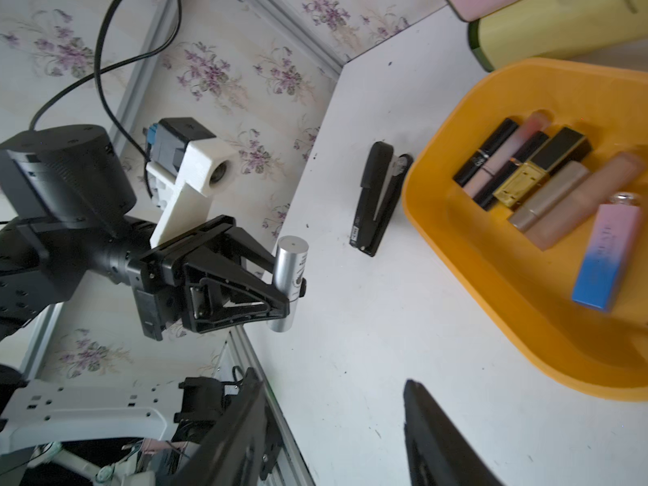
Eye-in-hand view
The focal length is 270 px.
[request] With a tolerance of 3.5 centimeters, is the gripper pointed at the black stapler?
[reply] no
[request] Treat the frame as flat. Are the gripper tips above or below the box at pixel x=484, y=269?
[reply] below
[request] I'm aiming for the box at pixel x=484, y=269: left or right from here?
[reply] right
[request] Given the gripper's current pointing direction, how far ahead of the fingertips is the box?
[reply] 15.7 centimeters
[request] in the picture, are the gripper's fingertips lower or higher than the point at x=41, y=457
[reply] higher
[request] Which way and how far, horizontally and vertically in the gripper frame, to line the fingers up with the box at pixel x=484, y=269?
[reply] right: 14.5 centimeters, down: 4.9 centimeters
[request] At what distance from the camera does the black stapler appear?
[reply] 39.2 centimeters
